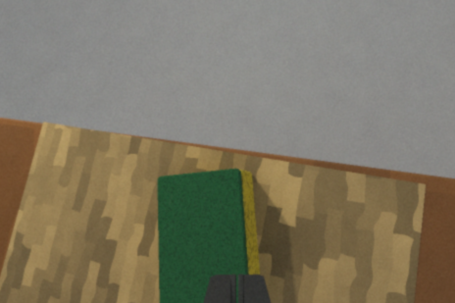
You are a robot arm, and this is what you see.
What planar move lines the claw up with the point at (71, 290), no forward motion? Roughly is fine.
15 cm to the left, 17 cm down
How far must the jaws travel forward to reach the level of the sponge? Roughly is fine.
9 cm
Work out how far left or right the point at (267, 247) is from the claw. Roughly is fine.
2 cm to the right
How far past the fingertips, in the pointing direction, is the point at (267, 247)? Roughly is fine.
10 cm
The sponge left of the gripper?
Yes
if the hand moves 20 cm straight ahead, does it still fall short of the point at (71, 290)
No
